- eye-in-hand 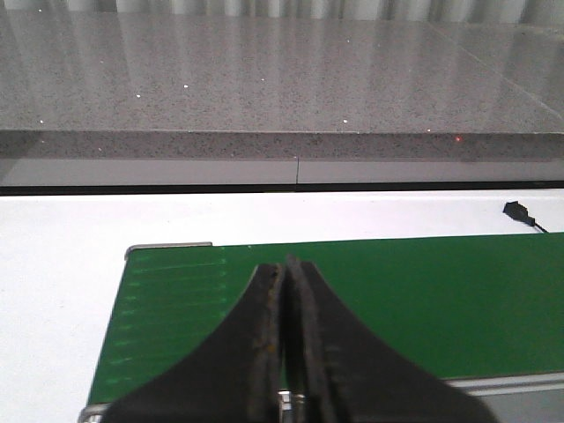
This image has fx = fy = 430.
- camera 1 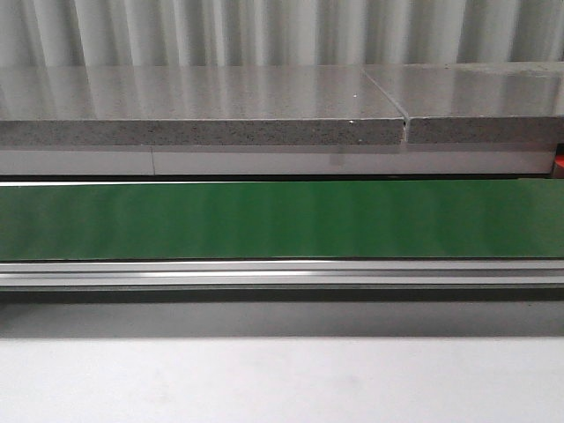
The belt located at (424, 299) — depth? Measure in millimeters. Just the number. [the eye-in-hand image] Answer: 365
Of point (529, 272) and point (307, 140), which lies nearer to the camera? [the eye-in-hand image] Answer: point (529, 272)
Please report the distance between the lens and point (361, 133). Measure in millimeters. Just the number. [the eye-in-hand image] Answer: 566
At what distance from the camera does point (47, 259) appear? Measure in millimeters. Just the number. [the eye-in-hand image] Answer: 484
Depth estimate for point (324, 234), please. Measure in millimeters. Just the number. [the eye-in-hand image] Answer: 541
